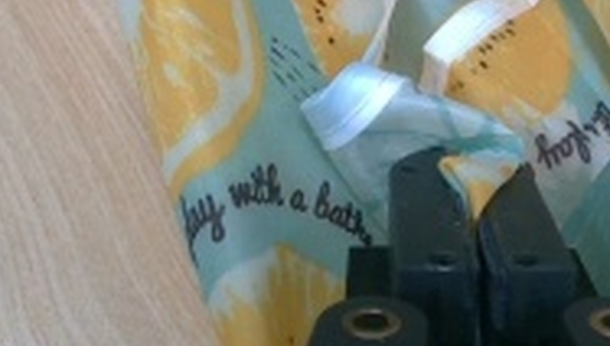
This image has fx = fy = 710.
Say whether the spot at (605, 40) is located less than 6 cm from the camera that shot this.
Nope.
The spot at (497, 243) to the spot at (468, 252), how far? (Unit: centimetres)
Approx. 0.4 cm.
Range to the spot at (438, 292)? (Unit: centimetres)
Approx. 7.8 cm.
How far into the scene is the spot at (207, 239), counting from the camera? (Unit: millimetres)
Approx. 99 mm.
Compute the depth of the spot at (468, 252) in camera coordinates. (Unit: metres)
Approx. 0.081 m.
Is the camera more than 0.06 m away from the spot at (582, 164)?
Yep.
